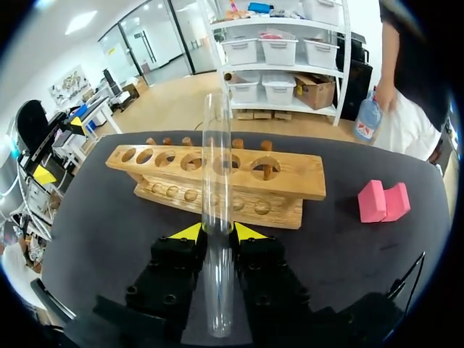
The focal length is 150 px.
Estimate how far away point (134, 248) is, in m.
0.170
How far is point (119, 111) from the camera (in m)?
2.858
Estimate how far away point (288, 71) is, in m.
1.172
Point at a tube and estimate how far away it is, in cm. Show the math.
Position in the image: (216, 159)
Endpoints: (201, 215), (230, 215)
Size in the image = 230 - 201 = 29 px
Physical size ~ 1.9 cm
Distance from the camera = focal length * physical size / size in the image = 150 * 1.9 / 29 = 9.8 cm
